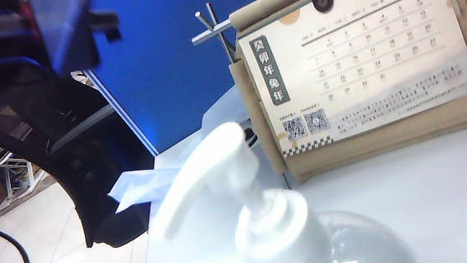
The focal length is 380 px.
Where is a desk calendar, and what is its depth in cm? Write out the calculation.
Location: (345, 71)
Edge pixels: (258, 89), (458, 12)
Apparent span = sqrt((458 - 258)^2 + (89 - 12)^2) = 214 px
Physical span ≈ 16.2 cm
Distance = focal length * physical span / apparent span = 380 * 16.2 / 214 = 28.8 cm
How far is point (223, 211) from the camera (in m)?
0.384
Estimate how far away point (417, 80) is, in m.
0.289
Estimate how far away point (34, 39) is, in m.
0.218
